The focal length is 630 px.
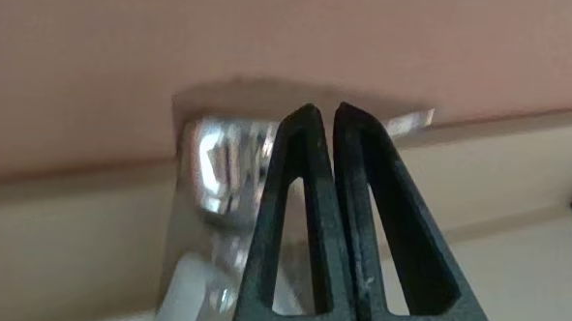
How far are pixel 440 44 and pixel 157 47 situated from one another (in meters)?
0.140

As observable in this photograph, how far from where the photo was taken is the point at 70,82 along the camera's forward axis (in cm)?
23.6

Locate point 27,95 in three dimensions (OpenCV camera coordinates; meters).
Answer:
(-0.097, -0.025, 0.232)

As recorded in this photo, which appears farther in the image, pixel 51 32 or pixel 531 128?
pixel 531 128

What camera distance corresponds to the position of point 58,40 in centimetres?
22.3

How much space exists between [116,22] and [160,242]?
11.6 centimetres

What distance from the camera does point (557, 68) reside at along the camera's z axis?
0.354m

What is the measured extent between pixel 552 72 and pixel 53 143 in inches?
10.52

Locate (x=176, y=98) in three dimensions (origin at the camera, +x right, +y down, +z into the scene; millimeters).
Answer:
(-46, -26, 260)

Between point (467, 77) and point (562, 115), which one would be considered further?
point (562, 115)

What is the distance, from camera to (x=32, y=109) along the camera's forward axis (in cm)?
23.8

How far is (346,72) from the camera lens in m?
0.291

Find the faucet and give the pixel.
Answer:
[223,164]

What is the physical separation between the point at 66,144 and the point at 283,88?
0.315 ft

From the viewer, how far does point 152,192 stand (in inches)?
10.93

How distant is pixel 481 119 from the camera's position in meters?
0.359

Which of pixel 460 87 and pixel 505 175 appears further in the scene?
pixel 505 175

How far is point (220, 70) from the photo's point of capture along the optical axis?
0.856 ft
